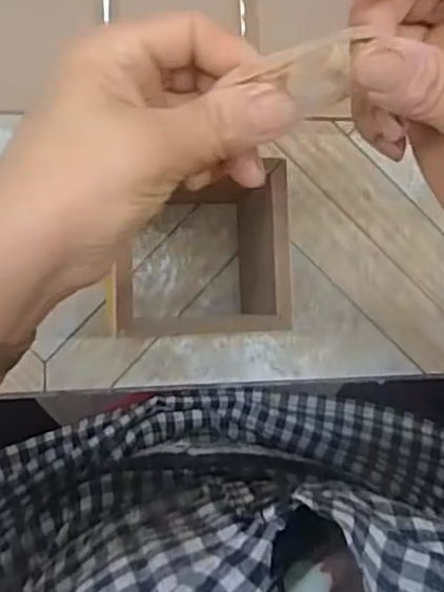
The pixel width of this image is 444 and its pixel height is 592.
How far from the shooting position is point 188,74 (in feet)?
0.789

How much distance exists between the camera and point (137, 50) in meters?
0.213

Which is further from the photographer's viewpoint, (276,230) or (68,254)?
(276,230)

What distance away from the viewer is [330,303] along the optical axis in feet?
1.398

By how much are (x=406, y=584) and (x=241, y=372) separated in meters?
0.184

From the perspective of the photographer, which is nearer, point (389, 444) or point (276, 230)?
point (276, 230)

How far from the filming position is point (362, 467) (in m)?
0.542

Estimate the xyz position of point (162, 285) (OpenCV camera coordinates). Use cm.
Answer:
(-3.7, -0.7, 40.6)

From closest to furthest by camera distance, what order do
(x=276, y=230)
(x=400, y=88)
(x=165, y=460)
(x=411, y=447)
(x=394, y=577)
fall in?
(x=400, y=88) → (x=394, y=577) → (x=276, y=230) → (x=165, y=460) → (x=411, y=447)

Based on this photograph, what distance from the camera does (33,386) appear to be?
0.389 metres

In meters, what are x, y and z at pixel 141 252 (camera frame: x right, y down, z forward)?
(-0.050, -0.027, 0.404)

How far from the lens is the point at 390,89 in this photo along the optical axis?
0.691ft

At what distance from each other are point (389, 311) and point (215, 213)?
131 mm

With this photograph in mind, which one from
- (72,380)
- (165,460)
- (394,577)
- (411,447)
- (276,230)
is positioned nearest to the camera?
(394,577)

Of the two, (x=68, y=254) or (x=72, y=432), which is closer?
(x=68, y=254)

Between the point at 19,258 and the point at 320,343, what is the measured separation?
0.250 m

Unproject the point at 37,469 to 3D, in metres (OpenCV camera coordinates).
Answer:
(-0.136, 0.128, 0.488)

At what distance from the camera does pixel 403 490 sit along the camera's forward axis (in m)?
0.532

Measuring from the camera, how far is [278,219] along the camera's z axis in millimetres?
331

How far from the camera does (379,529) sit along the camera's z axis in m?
0.268

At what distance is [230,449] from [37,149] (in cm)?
34.1

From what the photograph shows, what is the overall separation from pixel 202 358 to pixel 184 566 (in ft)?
0.502

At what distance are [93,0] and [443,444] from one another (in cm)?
42.3
